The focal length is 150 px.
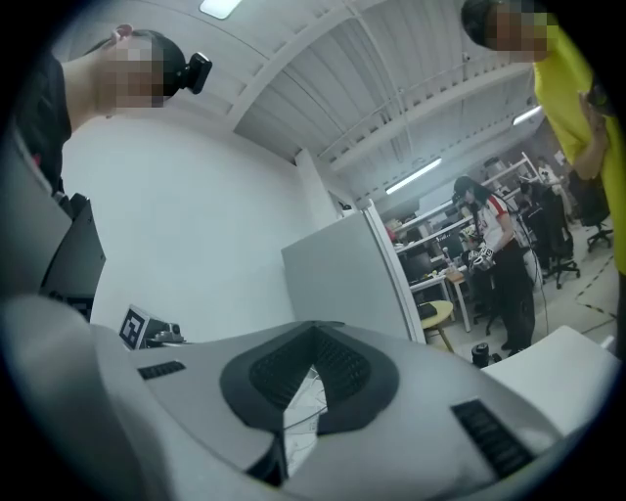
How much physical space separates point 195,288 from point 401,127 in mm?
2616

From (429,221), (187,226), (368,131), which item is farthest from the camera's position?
(429,221)

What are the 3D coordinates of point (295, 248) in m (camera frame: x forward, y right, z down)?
(0.785, -0.101, 0.008)

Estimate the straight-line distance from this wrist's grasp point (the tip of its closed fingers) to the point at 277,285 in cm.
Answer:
79.5

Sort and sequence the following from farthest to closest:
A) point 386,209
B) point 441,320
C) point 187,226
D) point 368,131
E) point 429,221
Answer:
point 386,209 > point 429,221 > point 368,131 > point 441,320 > point 187,226

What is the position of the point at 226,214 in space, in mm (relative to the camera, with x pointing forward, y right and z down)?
(779, -513, -184)

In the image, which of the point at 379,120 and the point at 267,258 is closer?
the point at 267,258

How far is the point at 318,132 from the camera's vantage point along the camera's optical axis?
1.574 m

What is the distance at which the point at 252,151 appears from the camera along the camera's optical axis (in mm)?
1217

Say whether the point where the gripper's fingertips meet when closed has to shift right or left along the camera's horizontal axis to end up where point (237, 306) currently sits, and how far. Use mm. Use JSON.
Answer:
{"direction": "left", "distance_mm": 357}

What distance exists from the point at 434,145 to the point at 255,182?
3287 millimetres

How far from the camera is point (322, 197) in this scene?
1.477 meters

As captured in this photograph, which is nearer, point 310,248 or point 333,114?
point 310,248

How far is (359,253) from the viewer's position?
62.5 centimetres

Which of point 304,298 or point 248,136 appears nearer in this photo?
point 304,298

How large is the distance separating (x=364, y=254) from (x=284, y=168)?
138.7 centimetres

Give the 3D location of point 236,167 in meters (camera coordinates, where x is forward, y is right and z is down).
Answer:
(0.980, -0.599, -0.601)

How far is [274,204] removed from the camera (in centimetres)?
114.2

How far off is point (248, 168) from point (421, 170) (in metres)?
2.703

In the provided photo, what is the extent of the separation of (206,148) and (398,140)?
259.3 cm

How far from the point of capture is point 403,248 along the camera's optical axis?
9.324ft

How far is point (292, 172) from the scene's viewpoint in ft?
5.360

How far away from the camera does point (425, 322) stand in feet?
3.037

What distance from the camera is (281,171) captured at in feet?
4.725

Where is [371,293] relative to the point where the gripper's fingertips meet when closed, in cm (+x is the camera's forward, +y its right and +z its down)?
(47.4, 24.1, 14.1)

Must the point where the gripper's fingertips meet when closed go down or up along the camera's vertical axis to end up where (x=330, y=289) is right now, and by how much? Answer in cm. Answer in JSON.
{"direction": "down", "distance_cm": 14.4}

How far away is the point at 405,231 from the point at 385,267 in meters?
3.201
